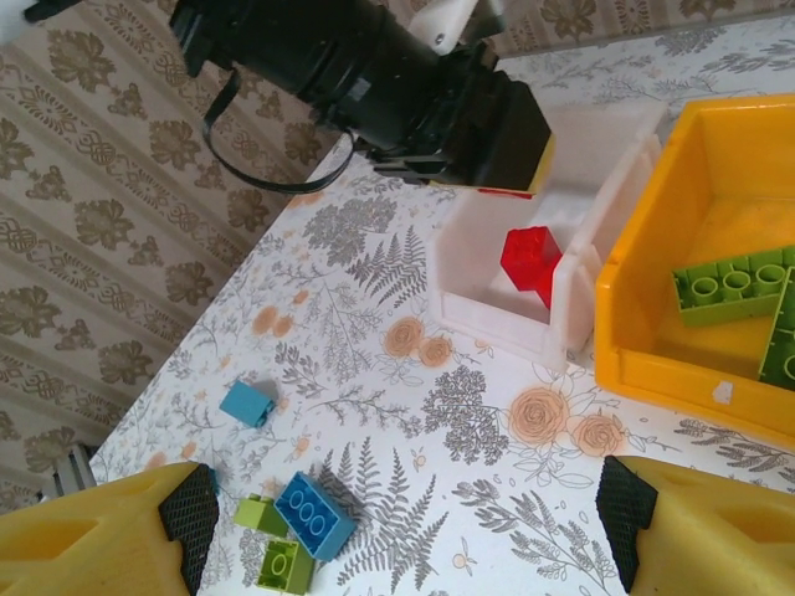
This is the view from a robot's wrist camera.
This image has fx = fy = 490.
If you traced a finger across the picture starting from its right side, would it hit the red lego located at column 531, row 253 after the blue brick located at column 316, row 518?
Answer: no
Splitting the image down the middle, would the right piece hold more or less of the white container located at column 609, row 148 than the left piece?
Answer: more
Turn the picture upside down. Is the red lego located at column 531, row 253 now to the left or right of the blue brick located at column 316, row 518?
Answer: left
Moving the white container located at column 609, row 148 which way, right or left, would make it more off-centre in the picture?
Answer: right
